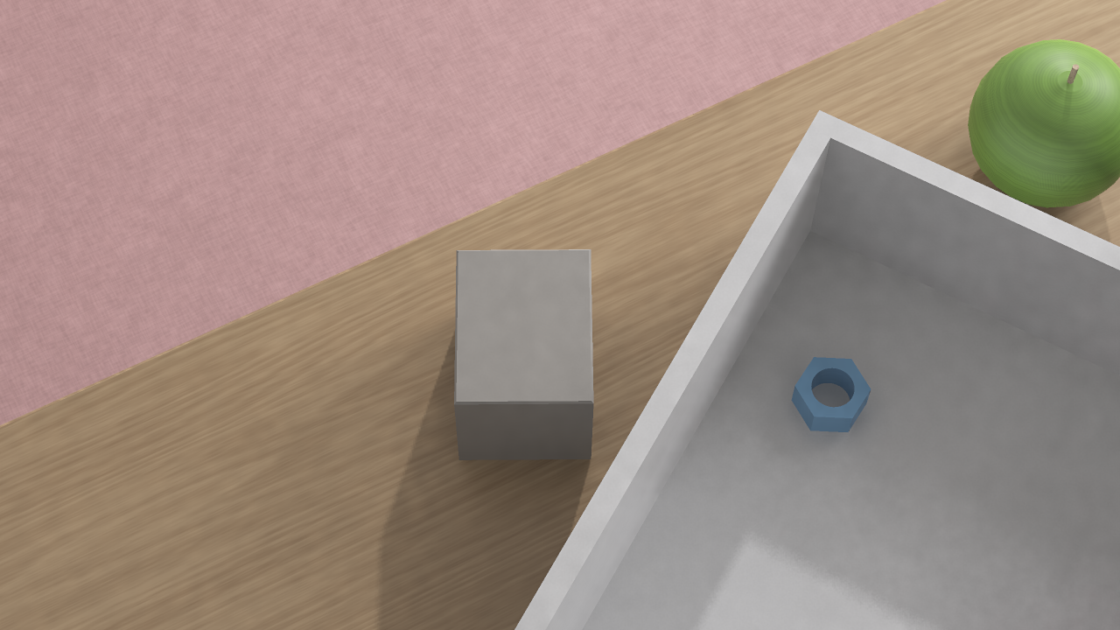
What's the camera depth reading for the nut at (840, 377)?
85.7 centimeters
Please determine whether pixel (499, 129) is closer to the camera than pixel (1105, 304).
no
I'd like the distance from the camera to the box at (523, 354).
81.3 centimeters
distance pixel (1051, 285) and the box at (523, 354)
20.6 centimeters
How much distance separates the camera from pixel (326, 332)?
87.6 centimeters
How far apart are the nut at (840, 377) and pixel (1105, 304) in real space, point to point?
10.5 centimeters
Tell me the distance between the camera and pixel (885, 283).
88.4 centimeters
Please tell me the depth of pixel (809, 391) as seen from the camera.
84.7 centimeters
